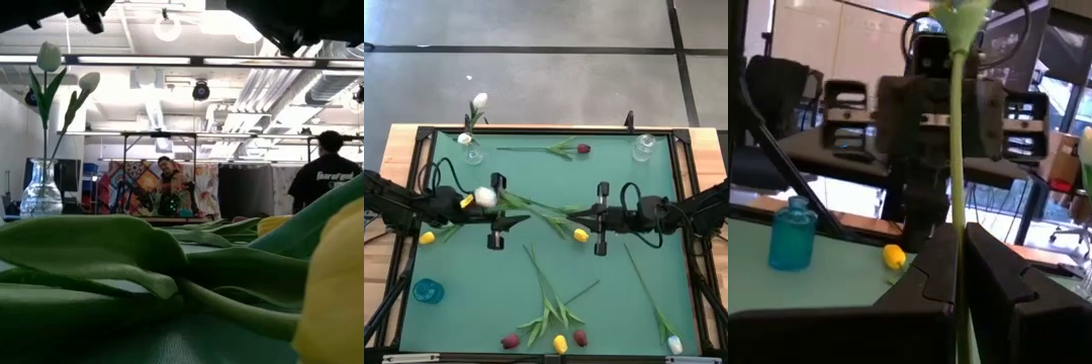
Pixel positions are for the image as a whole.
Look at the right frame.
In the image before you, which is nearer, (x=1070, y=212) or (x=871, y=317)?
(x=871, y=317)

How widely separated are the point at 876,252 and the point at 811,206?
0.141 metres

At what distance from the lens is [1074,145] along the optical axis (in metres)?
2.107

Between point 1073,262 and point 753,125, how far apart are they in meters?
0.700

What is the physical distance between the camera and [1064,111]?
133.26 inches

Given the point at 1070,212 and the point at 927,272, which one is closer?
the point at 927,272

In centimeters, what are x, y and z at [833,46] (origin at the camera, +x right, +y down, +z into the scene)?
(-62.6, -111.7, 276.2)

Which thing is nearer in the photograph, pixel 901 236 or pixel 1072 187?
pixel 901 236

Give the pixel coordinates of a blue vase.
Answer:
(792,235)

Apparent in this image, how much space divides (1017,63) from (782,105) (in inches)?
59.42

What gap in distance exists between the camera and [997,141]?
0.794ft

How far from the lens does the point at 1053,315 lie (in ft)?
0.148

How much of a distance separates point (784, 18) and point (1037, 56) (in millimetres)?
2479

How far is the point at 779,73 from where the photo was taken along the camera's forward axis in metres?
2.037

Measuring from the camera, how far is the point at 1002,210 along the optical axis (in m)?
3.051

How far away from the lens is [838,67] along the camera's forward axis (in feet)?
9.190

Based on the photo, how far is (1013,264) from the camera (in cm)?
7.4

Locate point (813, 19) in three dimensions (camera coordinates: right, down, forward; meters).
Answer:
(-0.779, -1.319, 2.719)
